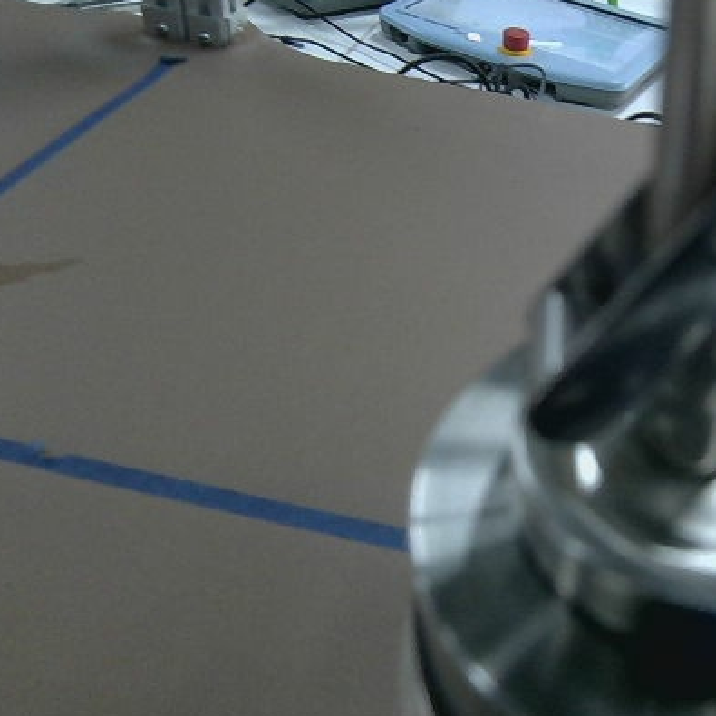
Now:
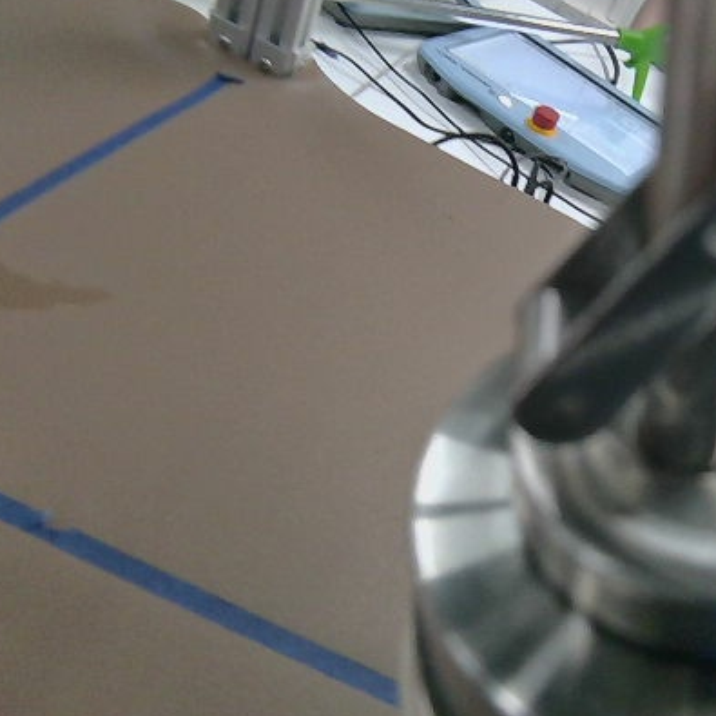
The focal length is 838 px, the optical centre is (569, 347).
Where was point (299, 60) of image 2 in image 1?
[235, 25]
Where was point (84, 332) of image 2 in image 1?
[59, 292]
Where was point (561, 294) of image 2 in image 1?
on the gripper
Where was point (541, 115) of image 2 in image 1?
[510, 37]
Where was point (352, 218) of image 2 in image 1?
[315, 148]
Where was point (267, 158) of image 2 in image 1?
[222, 117]
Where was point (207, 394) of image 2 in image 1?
[187, 320]
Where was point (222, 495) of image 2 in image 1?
[213, 402]
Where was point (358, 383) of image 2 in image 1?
[340, 283]
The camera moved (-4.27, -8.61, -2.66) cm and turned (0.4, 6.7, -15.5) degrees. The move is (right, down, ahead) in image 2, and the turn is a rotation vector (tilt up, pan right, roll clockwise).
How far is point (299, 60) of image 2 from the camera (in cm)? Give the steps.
Same point in image 1: (235, 25)
Lens distortion: small
Corrected for the turn = (235, 25) rotated by (-0.4, -6.7, 15.5) degrees = (223, -78)
Disparity in y = -78 - 60 = -138 px
Pixels from centre = -78 - 347 = -425 px
Depth = (focal length · move down - pixels from centre · move ahead) / disparity = (838 · (-8.61) - (-425) · (-2.66)) / (-138) = (-7215.18 - 1130.5) / (-138) = -8345.68 / (-138) = 60.5 cm
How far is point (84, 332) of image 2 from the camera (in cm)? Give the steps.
Same point in image 1: (59, 292)
Lens distortion: small
Corrected for the turn = (59, 292) rotated by (-0.4, -6.7, 15.5) degrees = (-48, 135)
Disparity in y = 135 - 332 = -197 px
Pixels from centre = 135 - 347 = -212 px
Depth = (focal length · move down - pixels from centre · move ahead) / disparity = (838 · (-8.61) - (-212) · (-2.66)) / (-197) = (-7215.18 - 563.92) / (-197) = -7779.1 / (-197) = 39.5 cm
